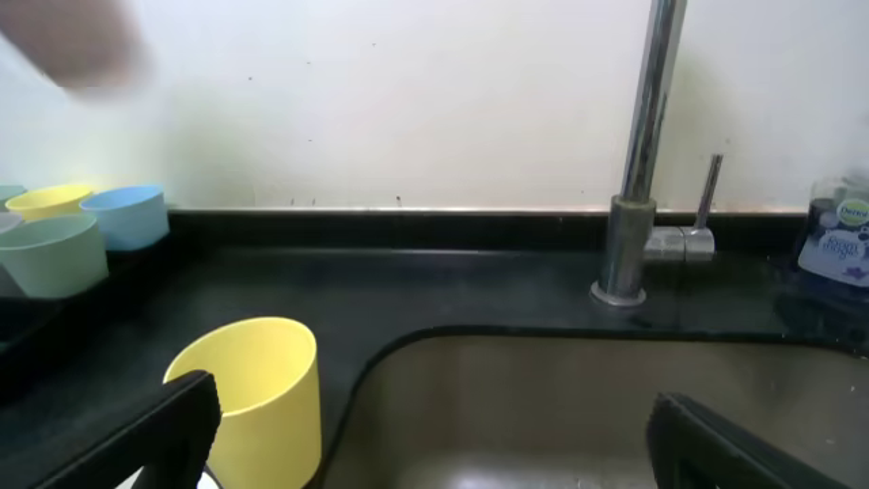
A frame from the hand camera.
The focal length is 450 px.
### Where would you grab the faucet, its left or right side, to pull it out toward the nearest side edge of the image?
Right

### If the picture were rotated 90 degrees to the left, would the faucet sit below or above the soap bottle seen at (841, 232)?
Below

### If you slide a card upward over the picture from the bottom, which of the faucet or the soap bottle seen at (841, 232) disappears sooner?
The soap bottle

